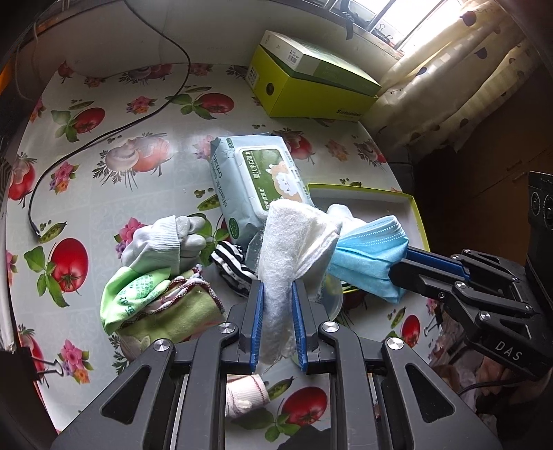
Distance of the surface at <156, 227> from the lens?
Around 18.8 cm
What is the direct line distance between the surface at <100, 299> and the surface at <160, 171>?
Around 18.3 cm
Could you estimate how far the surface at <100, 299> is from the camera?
Around 17.2 cm
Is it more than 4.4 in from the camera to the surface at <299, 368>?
Yes
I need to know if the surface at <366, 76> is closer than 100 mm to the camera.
No
